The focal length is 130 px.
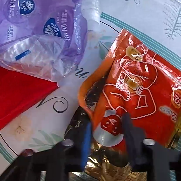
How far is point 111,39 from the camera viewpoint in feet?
0.530

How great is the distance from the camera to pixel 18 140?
0.137m

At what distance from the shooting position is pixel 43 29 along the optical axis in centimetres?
12.1

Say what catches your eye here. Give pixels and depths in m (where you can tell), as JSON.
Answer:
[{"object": "purple tissue-pack wrapper", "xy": [35, 22], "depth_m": 0.119}, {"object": "red-orange snack bag", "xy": [145, 83]}, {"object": "red plastic scoop", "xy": [9, 88]}]

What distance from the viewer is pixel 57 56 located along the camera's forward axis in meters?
0.120

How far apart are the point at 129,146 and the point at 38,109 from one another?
107mm

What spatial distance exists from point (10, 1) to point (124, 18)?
0.157 metres

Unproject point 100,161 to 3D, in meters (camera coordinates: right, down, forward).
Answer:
(0.008, 0.067, 0.113)

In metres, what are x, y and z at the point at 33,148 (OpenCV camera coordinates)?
(-0.067, 0.066, 0.134)

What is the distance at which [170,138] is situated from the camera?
11.2 cm

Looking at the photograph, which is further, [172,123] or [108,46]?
[108,46]

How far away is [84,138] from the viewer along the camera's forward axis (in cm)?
8.6

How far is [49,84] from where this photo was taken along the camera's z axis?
0.466 feet

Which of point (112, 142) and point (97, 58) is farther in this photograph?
point (97, 58)

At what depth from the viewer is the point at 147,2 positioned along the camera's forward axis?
18.1 cm

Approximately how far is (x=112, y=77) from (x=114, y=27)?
0.286 ft

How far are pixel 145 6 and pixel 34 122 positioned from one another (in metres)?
0.238

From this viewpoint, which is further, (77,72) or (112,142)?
(77,72)
